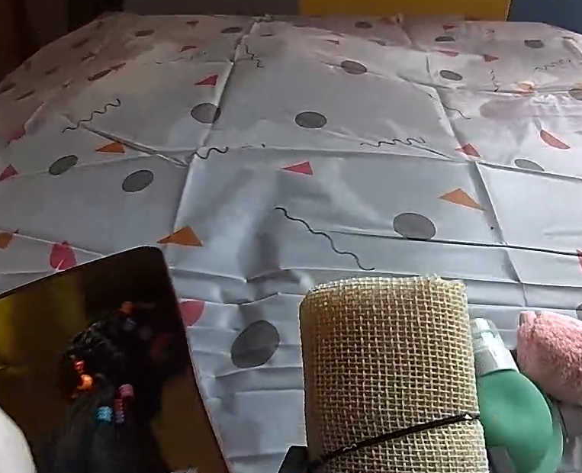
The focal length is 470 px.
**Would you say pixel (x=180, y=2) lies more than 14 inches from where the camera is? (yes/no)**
yes

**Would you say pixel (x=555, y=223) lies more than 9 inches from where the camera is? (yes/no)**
yes

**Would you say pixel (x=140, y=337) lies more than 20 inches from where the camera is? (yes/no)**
no

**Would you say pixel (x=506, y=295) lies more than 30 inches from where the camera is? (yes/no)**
no

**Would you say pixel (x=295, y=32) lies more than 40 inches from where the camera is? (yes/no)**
no

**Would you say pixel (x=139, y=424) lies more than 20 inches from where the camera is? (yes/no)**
no

